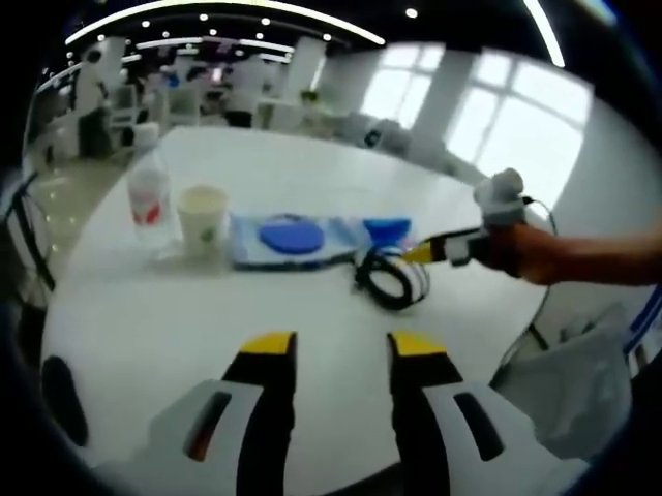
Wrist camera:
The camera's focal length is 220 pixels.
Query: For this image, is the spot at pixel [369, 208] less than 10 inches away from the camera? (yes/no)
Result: No
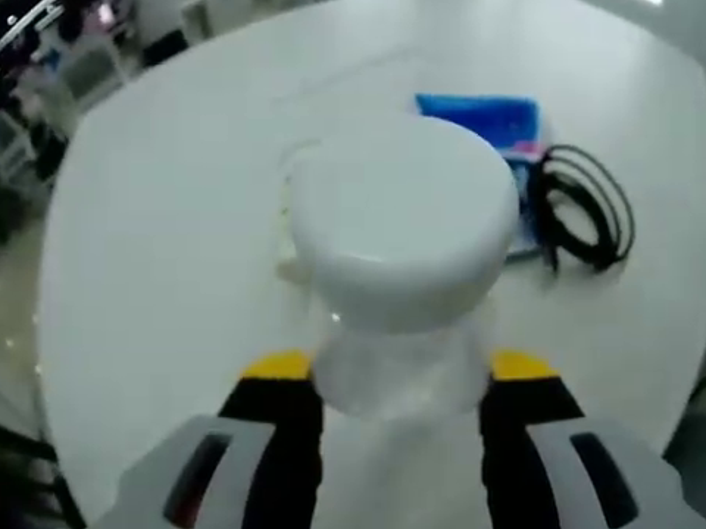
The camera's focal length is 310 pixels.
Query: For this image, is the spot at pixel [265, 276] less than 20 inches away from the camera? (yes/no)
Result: Yes
